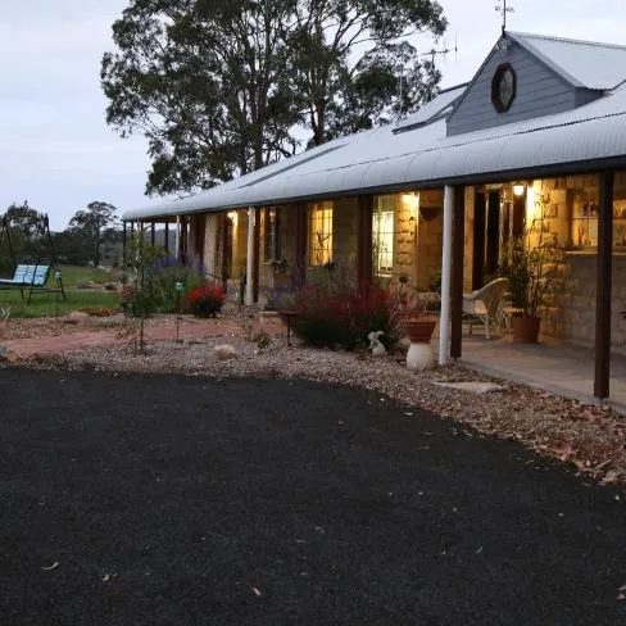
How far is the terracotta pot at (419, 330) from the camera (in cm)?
899.2
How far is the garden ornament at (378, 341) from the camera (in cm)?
973.4
